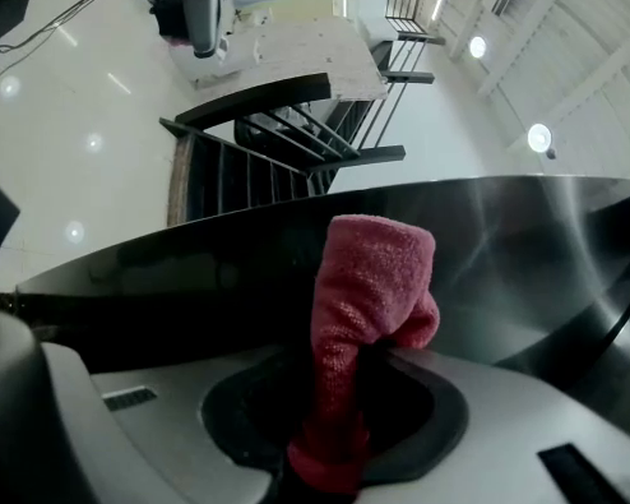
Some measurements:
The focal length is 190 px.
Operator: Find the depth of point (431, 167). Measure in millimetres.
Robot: 3008mm
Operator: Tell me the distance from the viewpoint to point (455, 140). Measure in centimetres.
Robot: 292.9cm
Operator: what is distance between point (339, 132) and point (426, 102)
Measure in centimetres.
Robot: 241.8cm
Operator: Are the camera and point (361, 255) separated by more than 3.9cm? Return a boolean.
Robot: true
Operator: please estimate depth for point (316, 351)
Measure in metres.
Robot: 0.089m
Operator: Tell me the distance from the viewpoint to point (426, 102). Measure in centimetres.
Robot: 294.8cm
